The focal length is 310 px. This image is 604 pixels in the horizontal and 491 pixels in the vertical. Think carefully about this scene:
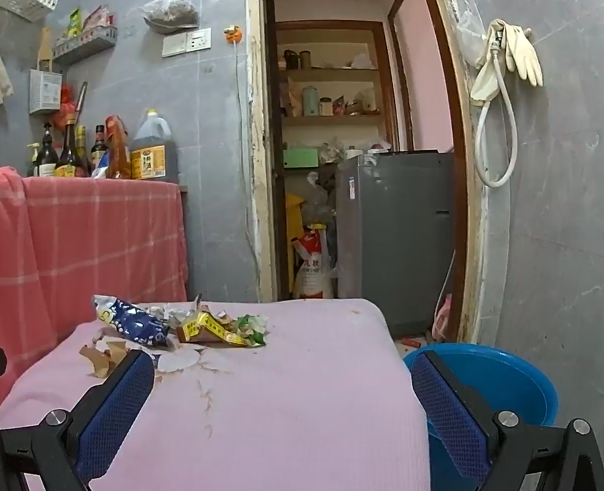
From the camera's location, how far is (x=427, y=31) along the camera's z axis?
1.29 metres

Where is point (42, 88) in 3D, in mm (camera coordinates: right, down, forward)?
(-834, -543, 637)

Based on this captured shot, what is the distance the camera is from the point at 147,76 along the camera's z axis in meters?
0.83

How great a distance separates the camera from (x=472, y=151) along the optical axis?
2.905 feet

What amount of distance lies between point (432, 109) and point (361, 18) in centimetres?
109.7

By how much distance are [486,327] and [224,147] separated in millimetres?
1080

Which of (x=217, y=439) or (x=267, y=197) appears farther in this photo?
(x=267, y=197)

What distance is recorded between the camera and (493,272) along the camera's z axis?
0.92m

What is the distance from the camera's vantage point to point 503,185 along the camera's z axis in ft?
2.85

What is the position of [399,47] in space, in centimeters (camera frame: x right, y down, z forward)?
(71.6, -140.9, 177.6)

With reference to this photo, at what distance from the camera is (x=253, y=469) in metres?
0.16

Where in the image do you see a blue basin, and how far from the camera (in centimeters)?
[497,379], 42.9 centimeters

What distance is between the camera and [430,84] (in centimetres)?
145.1

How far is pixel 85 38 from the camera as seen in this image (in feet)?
2.27

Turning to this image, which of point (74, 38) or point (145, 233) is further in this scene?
point (74, 38)

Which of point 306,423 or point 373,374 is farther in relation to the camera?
point 373,374

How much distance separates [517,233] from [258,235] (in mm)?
853

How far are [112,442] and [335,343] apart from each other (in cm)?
29.8
